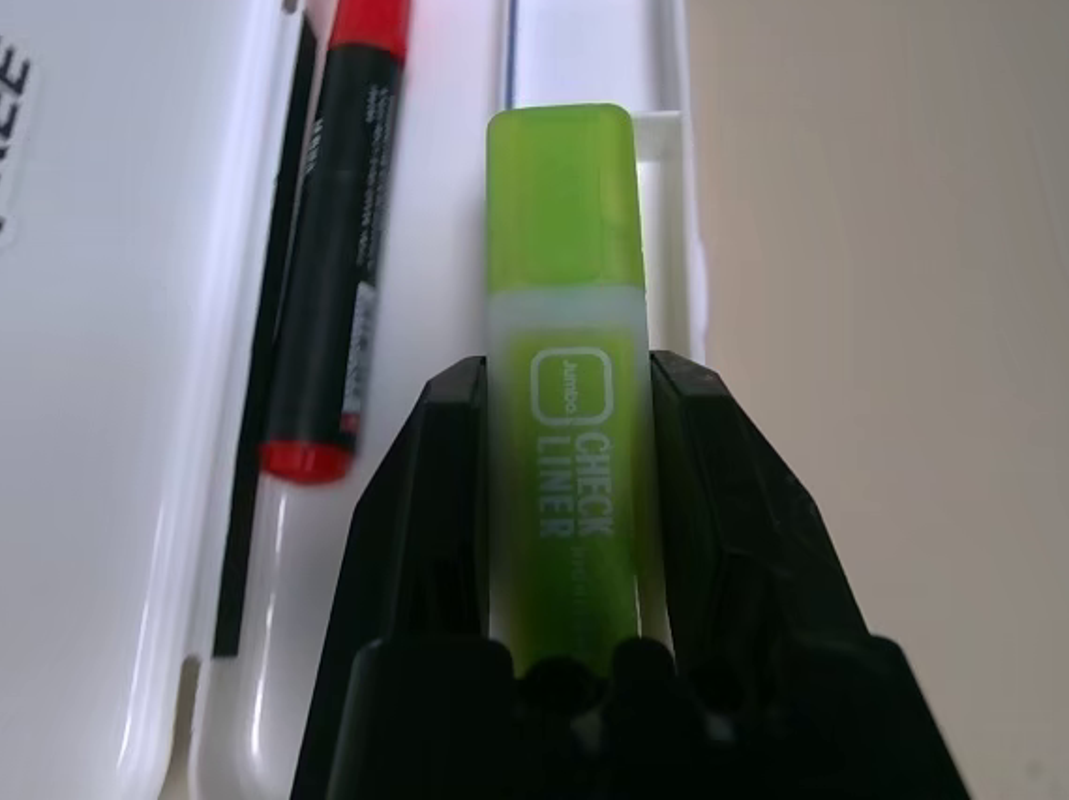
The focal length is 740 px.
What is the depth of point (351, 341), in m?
0.143
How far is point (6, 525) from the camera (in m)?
0.110
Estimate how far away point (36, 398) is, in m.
0.117
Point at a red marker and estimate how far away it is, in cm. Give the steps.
Location: (336, 220)
Opposite edges: (300, 208), (385, 220)
Apparent span = sqrt((385 - 300)^2 + (220 - 208)^2) = 86 px
Physical span ≈ 1.7 cm
Distance from the camera = focal length * physical span / apparent span = 740 * 1.7 / 86 = 14.6 cm
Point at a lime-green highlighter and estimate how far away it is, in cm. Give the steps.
Location: (563, 278)
Opposite edges: (490, 391), (649, 388)
Apparent span = sqrt((649 - 490)^2 + (391 - 388)^2) = 159 px
Physical span ≈ 2.3 cm
Distance from the camera = focal length * physical span / apparent span = 740 * 2.3 / 159 = 10.7 cm
